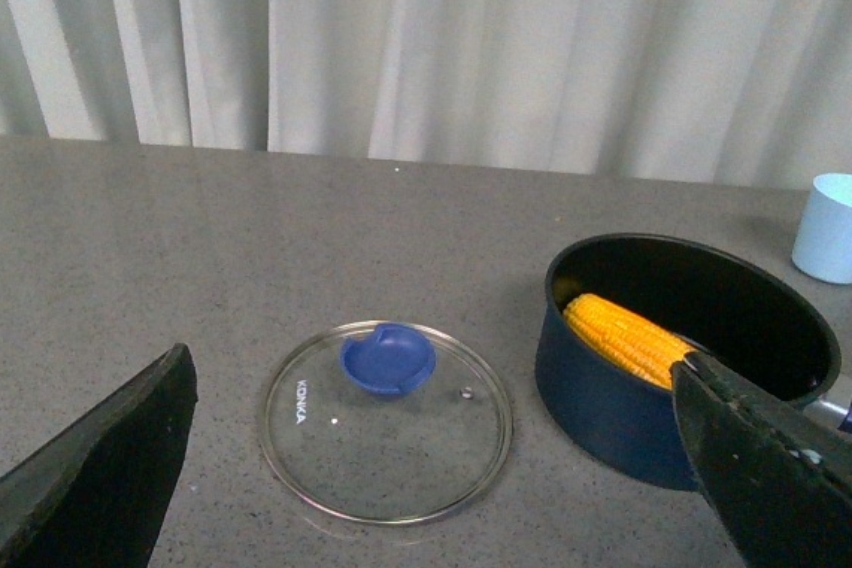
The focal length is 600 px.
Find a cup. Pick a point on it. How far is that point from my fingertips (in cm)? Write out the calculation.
Where the fingertips would meet: at (425, 369), depth ~ 10.2 cm
Cup: at (824, 239), depth ~ 52.9 cm
Ahead = object depth - fingertip depth = 52.9 - 10.2 = 42.7 cm
Right of the fingertips ~ 39.6 cm
Down from the fingertips ~ -2.6 cm
Distance = sqrt(ahead**2 + right**2 + down**2) = sqrt(42.7**2 + 39.6**2 + (-2.6)**2) = 58.3 cm
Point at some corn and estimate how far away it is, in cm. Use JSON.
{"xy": [637, 346], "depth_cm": 37.9}
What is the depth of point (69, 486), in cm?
6.7
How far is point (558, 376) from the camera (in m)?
0.381
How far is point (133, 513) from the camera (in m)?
0.080
